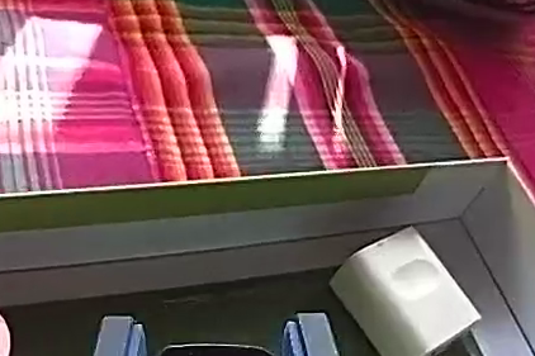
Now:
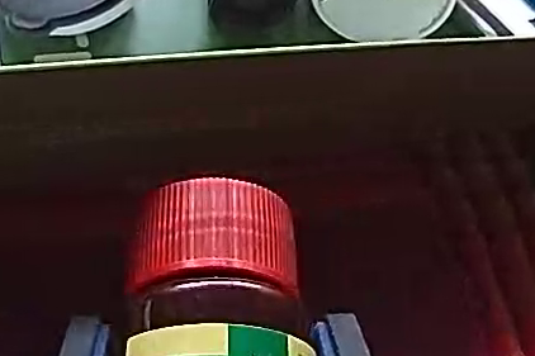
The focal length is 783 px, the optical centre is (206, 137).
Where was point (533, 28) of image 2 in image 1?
out of view
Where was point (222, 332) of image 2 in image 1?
out of view
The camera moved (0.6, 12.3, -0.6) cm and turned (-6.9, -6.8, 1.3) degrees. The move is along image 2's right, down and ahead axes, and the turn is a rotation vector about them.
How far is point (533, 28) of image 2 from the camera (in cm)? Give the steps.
Same point in image 1: out of view, so can't triangulate
Depth by eye ~ 19.0 cm
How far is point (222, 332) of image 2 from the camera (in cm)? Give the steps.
Same point in image 1: out of view, so can't triangulate
Depth by eye ~ 10.4 cm
